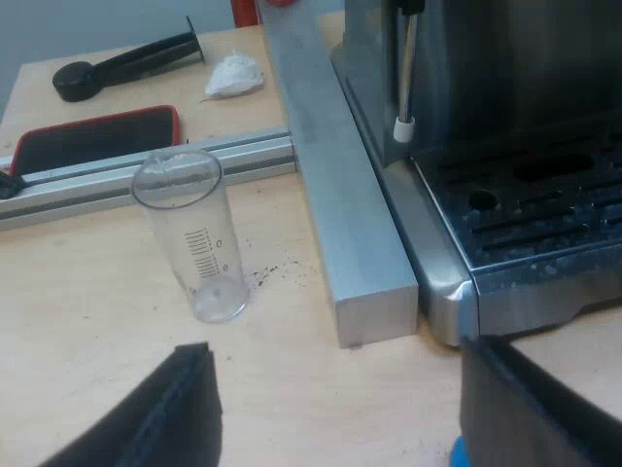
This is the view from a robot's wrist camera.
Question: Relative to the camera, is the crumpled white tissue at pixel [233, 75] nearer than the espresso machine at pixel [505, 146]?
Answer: no

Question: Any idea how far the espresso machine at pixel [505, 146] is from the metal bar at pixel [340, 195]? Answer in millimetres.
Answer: 122 millimetres

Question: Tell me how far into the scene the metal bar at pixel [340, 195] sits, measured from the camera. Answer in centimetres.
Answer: 40.2 centimetres

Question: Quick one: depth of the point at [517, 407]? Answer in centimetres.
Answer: 8.9 centimetres

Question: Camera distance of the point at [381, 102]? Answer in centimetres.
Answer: 40.1 centimetres

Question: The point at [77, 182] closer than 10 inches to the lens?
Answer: no

